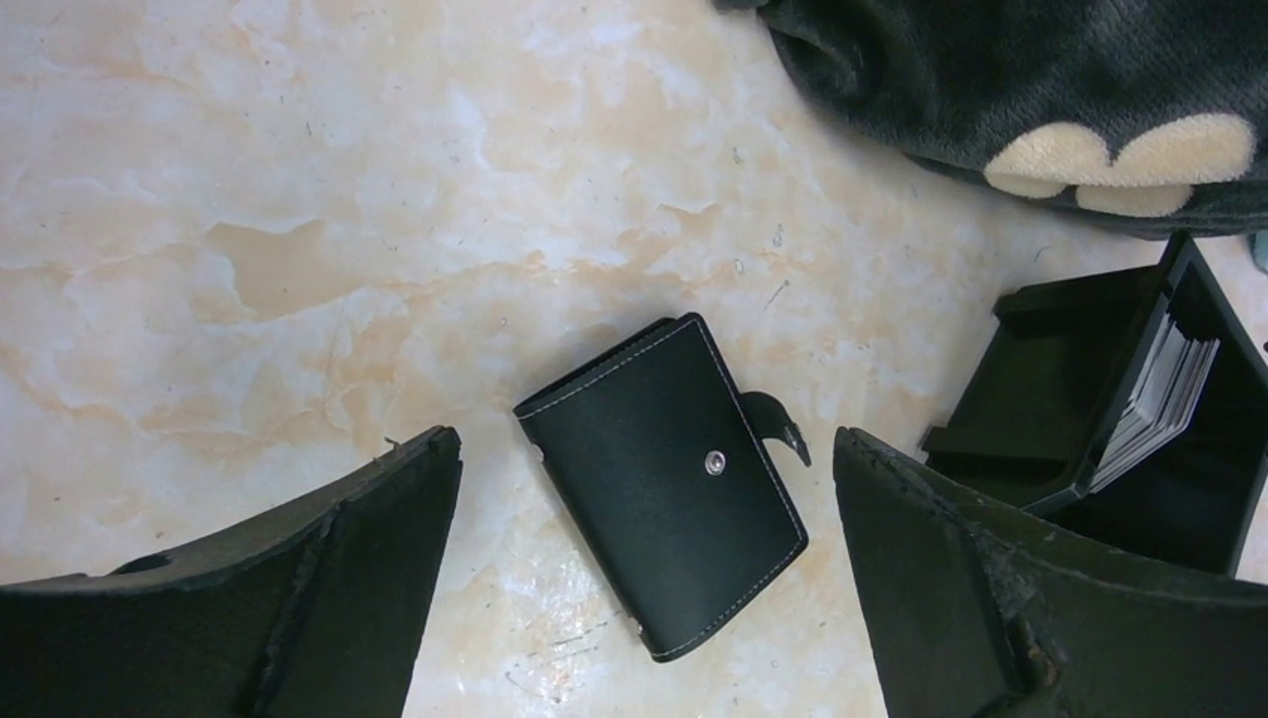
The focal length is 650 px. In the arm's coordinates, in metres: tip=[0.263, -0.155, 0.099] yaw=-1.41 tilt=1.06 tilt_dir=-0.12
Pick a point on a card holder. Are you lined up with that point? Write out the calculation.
Card holder: pixel (645, 430)
Spot straight below the gripper: (549, 441)
Gap right in the image ≈ 0.033 m
Gap up in the image ≈ 0.005 m
Image right, in the arm's axes = (cos(yaw), sin(yaw)) = (cos(-1.41), sin(-1.41)) = (0.160, -0.987)
Image up, in the arm's axes = (-sin(yaw), cos(yaw)) = (0.987, 0.160)
Move = gap right · image right + gap up · image up = 0.033 · (0.160, -0.987) + 0.005 · (0.987, 0.160) = (0.010, -0.032) m
Goal = tip + move = (0.263, -0.155) + (0.010, -0.032) = (0.273, -0.187) m
Length of the move = √(0.010² + (-0.032)²) = 0.034 m
Lined up (within 0.02 m)? 0.034 ≥ 0.02, so no
